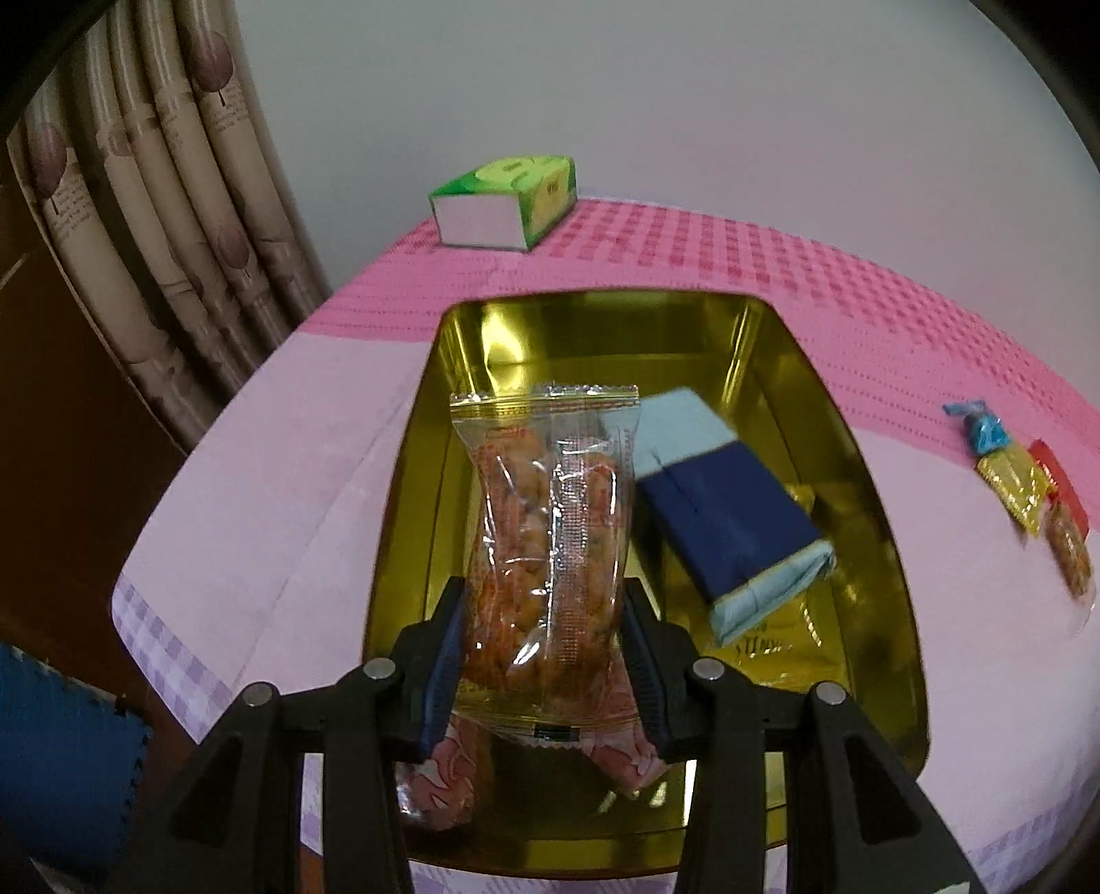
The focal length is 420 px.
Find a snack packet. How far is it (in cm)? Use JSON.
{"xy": [551, 451], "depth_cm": 12.3}
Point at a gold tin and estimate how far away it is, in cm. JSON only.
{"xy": [551, 818], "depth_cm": 11.2}
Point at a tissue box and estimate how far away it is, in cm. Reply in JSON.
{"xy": [506, 203], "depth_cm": 30.4}
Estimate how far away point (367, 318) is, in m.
0.301
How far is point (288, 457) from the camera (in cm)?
22.3
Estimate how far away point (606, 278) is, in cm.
30.0
